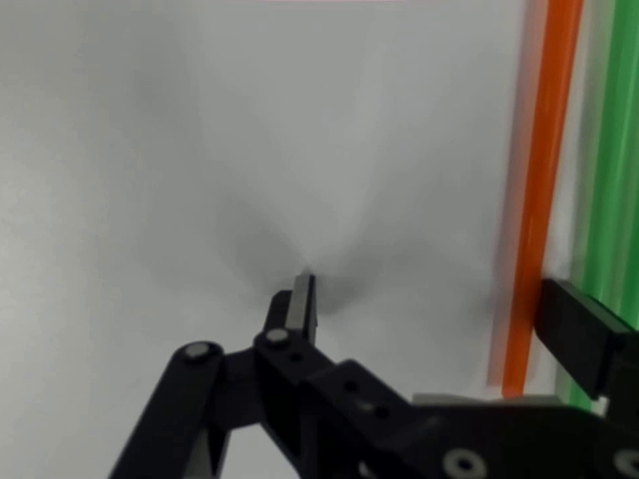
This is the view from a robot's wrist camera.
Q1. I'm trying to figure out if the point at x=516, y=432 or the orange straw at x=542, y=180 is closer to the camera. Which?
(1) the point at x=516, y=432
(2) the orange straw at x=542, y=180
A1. (1) the point at x=516, y=432

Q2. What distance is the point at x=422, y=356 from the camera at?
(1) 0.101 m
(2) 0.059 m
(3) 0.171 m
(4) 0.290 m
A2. (3) 0.171 m

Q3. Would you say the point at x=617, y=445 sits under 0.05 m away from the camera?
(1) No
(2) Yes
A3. (1) No

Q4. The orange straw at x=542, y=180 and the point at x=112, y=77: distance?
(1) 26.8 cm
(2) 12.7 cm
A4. (2) 12.7 cm

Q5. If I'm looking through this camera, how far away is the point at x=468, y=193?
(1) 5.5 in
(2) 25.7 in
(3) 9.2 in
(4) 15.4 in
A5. (1) 5.5 in

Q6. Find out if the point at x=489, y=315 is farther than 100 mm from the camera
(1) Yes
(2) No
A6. (1) Yes

